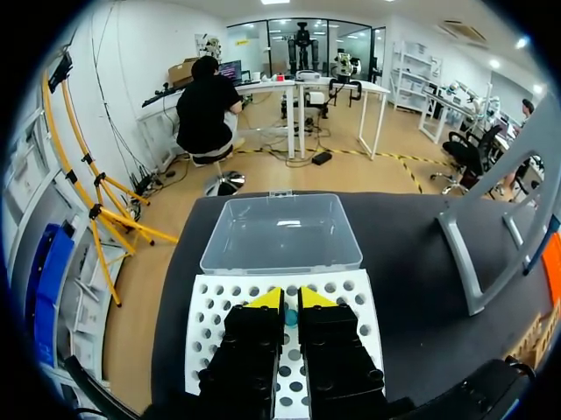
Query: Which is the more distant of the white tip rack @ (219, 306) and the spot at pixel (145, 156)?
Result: the spot at pixel (145, 156)
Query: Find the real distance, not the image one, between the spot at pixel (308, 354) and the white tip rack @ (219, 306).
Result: about 75 mm
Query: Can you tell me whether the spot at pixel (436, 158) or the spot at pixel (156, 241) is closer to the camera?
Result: the spot at pixel (156, 241)
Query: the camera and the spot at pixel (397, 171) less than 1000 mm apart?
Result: no
